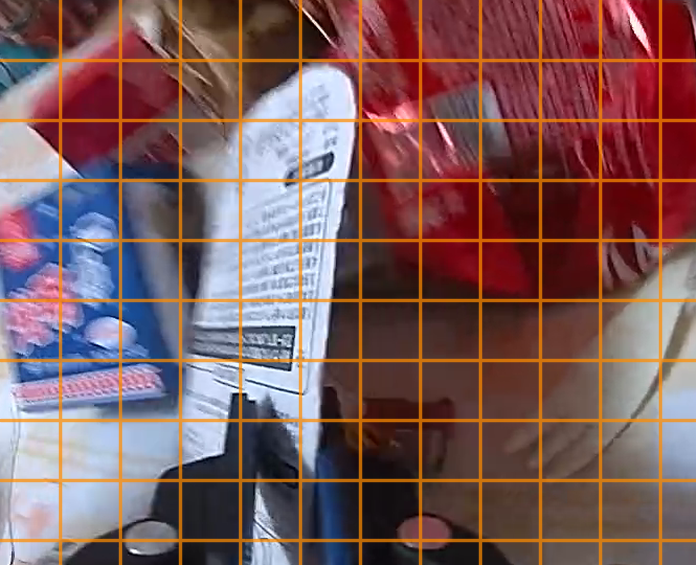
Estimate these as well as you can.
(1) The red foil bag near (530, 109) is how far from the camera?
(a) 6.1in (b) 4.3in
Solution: (a)
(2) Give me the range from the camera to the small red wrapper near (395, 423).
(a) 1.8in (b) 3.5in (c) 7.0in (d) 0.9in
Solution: (c)
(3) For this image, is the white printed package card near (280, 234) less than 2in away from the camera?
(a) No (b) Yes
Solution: (a)
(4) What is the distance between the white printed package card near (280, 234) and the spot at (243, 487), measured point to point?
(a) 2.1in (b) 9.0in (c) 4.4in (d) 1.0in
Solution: (a)
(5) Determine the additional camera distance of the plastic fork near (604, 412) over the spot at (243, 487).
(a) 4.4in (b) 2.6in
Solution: (b)
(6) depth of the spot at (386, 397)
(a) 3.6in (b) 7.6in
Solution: (b)
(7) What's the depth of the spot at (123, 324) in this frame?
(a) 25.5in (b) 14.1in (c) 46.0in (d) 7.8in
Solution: (d)
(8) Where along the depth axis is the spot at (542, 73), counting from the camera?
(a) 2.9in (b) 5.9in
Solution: (b)
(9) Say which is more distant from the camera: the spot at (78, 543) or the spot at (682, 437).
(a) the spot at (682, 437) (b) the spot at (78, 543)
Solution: (b)
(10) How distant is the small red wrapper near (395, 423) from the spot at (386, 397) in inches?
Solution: 0.6in
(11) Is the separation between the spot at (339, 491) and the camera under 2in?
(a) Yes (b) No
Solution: (b)
